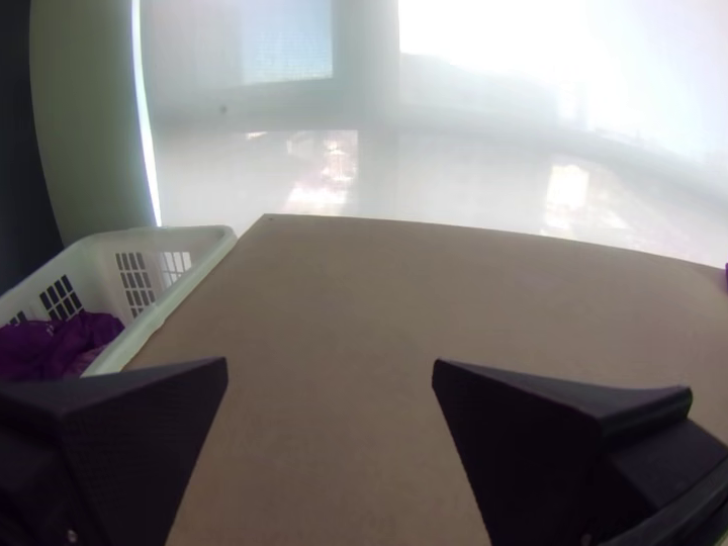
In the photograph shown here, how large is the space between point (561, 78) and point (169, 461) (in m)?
0.75

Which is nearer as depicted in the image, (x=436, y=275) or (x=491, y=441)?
(x=491, y=441)

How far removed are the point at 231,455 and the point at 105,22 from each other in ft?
3.38

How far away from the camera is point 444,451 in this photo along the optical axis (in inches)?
8.47

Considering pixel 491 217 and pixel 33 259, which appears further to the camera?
pixel 33 259

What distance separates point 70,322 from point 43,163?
799 mm

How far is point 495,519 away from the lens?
0.07 metres

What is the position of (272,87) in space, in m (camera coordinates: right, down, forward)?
(-0.172, -0.369, 0.604)

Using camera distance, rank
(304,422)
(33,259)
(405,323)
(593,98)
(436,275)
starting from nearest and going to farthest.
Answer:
1. (304,422)
2. (405,323)
3. (436,275)
4. (593,98)
5. (33,259)

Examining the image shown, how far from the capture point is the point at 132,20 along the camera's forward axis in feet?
1.77

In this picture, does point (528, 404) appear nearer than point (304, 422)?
Yes

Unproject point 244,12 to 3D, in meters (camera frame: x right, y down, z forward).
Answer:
(-0.224, -0.530, 0.528)

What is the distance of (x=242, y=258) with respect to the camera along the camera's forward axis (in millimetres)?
458

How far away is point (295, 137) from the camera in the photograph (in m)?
0.65

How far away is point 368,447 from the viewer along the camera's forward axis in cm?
21.8

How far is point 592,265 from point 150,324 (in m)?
0.60

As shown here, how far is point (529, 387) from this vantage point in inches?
2.64

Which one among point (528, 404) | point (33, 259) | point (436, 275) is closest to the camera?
point (528, 404)

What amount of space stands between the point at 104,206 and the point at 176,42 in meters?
0.54

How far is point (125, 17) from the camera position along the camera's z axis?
53.5cm

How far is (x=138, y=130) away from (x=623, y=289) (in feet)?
3.45

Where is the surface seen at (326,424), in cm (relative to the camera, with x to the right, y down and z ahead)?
(-2.6, 11.0, 23.5)

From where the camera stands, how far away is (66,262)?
500 millimetres
